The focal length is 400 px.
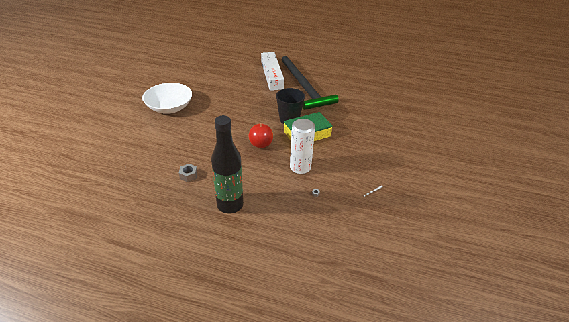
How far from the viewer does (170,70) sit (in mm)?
1351

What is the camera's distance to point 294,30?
1.619 m

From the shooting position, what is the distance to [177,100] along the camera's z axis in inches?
47.70

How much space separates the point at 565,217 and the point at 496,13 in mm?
1253

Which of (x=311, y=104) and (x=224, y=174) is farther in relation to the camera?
(x=311, y=104)

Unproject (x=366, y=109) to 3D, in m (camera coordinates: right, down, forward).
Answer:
(0.244, -0.154, 1.211)

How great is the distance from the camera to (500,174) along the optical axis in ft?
3.323

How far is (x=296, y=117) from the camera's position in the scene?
1122 mm

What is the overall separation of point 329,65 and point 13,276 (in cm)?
108.2

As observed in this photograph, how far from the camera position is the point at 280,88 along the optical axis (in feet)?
4.192

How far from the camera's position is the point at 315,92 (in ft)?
4.021

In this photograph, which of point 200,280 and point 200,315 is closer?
point 200,315

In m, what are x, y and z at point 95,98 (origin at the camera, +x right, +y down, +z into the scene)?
(-0.568, -0.189, 1.215)

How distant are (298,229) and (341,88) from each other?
0.598 metres

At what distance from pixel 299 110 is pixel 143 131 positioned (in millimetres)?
429

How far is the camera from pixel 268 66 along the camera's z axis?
4.326 ft

